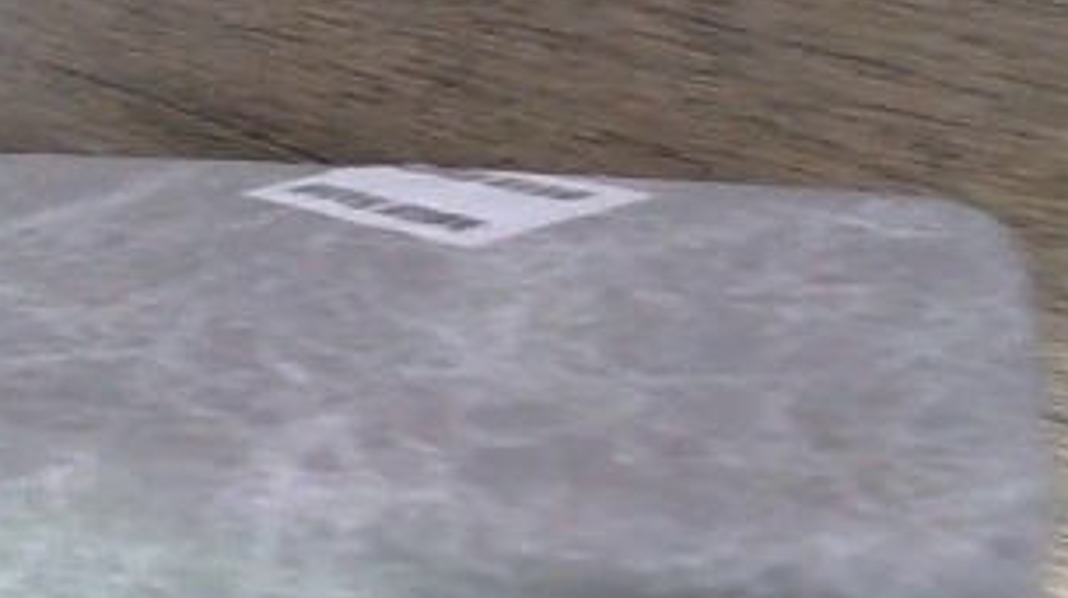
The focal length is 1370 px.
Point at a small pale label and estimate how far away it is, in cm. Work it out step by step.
Position in the image: (449, 201)
Endpoints: (249, 197), (589, 216)
Size in the image = sqrt((589 - 249)^2 + (216 - 197)^2) = 341 px
Physical size ≈ 2.8 cm
Distance from the camera = focal length * physical size / size in the image = 1370 * 2.8 / 341 = 11.2 cm
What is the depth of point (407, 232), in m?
0.10
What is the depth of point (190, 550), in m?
0.06
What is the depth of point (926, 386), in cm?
6.6
